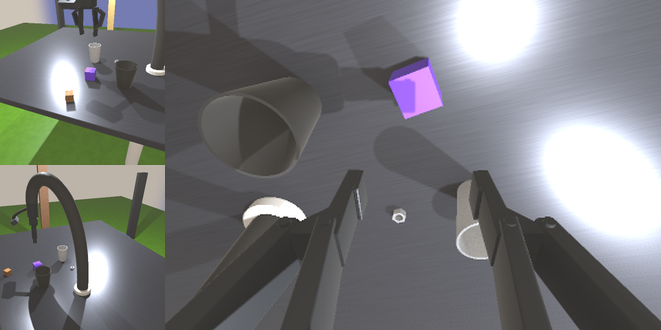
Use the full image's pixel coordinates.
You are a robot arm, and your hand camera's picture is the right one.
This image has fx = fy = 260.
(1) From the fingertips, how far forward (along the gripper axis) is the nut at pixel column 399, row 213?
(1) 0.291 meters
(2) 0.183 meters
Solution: (2) 0.183 meters
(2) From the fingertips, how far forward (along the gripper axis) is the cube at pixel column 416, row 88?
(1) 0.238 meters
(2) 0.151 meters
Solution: (2) 0.151 meters
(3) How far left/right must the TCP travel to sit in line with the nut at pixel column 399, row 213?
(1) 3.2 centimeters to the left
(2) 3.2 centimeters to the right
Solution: (1) 3.2 centimeters to the left
